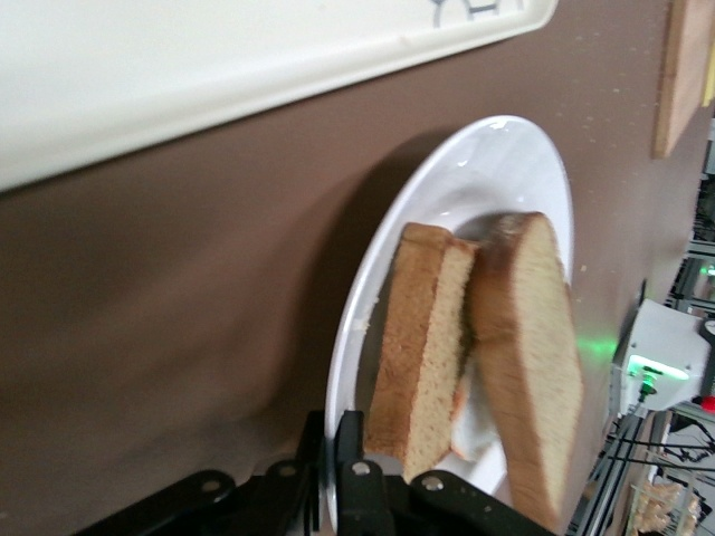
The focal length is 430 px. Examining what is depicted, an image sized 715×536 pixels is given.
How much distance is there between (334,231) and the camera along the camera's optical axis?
162 millimetres

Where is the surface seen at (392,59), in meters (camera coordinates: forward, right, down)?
(0.164, 0.012, -0.081)

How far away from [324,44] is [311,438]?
12.9 cm

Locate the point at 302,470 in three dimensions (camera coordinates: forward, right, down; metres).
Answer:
(0.118, -0.016, 0.054)

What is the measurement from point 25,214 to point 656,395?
32.22 inches

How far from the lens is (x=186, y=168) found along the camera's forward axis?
4.58 inches

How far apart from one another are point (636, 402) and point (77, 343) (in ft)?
2.683

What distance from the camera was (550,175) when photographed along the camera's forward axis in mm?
225

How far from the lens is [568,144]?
0.331 m

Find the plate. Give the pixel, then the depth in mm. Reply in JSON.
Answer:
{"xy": [492, 168], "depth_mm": 195}

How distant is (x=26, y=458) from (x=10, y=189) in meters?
0.062

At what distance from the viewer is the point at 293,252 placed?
0.489 ft

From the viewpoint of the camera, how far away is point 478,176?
0.193 m

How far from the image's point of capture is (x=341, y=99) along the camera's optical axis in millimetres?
152

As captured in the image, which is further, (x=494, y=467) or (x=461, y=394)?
(x=494, y=467)

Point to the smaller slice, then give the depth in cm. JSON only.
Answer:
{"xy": [430, 336], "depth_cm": 15.3}

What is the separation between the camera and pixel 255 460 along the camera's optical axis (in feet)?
0.506

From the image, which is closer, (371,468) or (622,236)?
(371,468)

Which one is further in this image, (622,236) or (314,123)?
(622,236)
